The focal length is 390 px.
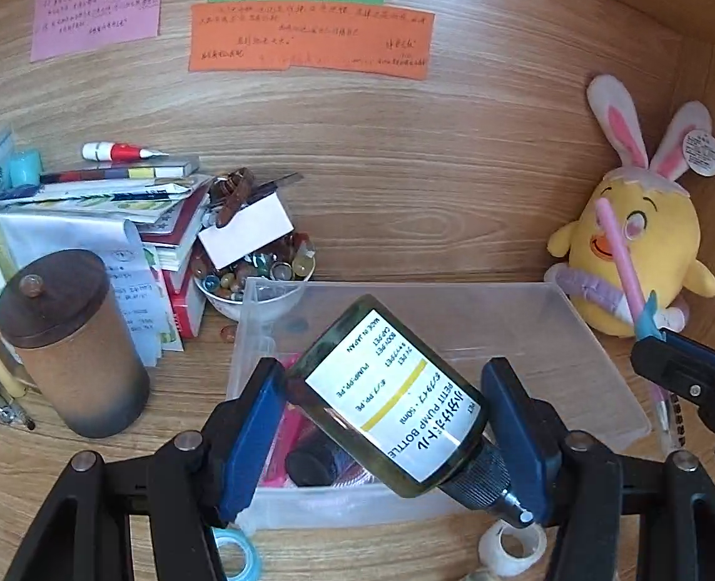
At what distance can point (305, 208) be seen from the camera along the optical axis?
1.208ft

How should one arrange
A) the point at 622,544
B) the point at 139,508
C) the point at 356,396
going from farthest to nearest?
the point at 622,544 → the point at 356,396 → the point at 139,508

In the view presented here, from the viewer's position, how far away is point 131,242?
0.226m

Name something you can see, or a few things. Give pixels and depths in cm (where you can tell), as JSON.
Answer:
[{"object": "dark green pump bottle", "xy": [396, 394], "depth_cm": 10.0}, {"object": "brown lidded mug", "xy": [72, 339], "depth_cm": 17.8}, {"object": "clear plastic bin", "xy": [585, 339]}]

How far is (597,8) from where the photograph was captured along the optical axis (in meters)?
0.254

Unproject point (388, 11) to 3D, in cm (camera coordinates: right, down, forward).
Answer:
(2.2, -23.3, 26.0)

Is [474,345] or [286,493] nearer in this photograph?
[286,493]

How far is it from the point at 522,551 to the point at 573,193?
0.382m

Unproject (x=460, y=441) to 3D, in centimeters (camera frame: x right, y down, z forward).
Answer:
(2.8, 4.2, 9.7)

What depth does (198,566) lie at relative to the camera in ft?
0.152

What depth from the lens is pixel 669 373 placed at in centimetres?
12.1

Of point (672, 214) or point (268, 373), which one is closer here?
point (268, 373)

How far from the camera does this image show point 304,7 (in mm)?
250

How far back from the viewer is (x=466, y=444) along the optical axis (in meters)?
0.098

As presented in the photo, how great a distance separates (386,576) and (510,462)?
162 millimetres

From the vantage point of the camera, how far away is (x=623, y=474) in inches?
2.54

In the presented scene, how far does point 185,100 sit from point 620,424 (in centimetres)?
43.1

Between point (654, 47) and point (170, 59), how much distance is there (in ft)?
1.671
